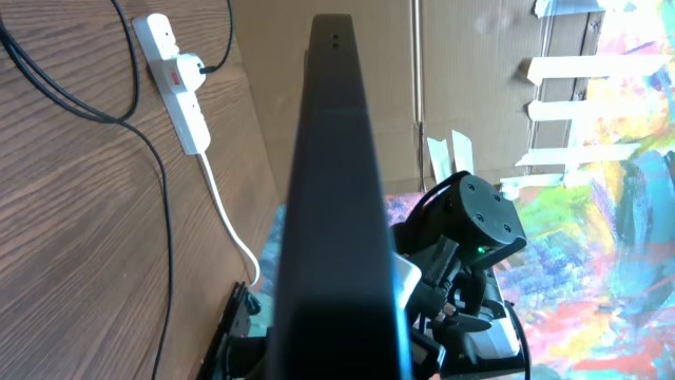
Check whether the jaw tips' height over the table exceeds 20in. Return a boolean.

False.

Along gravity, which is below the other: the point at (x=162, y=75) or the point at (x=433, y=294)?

point at (x=162, y=75)

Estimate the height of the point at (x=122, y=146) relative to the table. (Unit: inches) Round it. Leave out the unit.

0

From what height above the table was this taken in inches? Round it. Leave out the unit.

12

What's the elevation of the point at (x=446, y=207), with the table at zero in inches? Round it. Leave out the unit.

14

